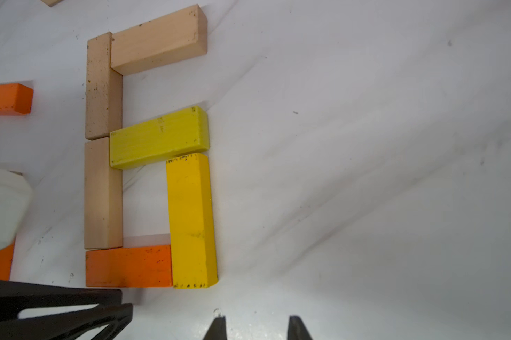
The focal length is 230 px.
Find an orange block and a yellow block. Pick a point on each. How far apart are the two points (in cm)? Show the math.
Orange block: at (140, 266), depth ≈ 18.3 cm
Yellow block: at (189, 188), depth ≈ 17.2 cm
Difference across the image ≈ 7.0 cm
Depth difference = 18.3 − 17.2 = 1.1 cm
Total distance = √(difference across the image² + depth difference²) = √(7.0² + 1.1²) = 7.1 cm
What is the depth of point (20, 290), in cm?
13.5
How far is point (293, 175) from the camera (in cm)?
16.0
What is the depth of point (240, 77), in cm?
17.9
